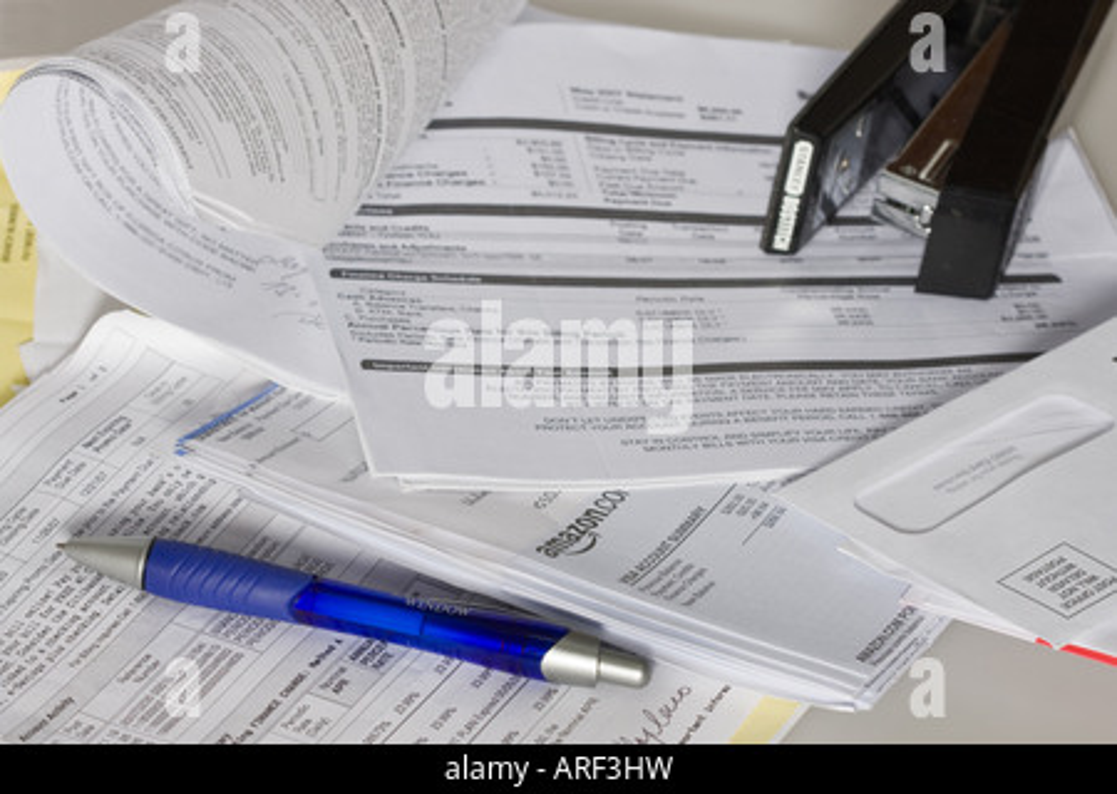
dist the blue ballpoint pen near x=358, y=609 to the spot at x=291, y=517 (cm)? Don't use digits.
Five centimetres
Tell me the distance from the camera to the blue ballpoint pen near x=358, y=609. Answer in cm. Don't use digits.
Fifty-two centimetres
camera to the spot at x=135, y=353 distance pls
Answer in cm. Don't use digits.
Sixty-one centimetres
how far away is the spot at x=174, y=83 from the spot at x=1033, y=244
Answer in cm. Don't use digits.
Twenty-six centimetres
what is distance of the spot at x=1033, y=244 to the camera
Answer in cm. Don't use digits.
Sixty-seven centimetres
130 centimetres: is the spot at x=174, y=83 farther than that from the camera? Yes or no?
No
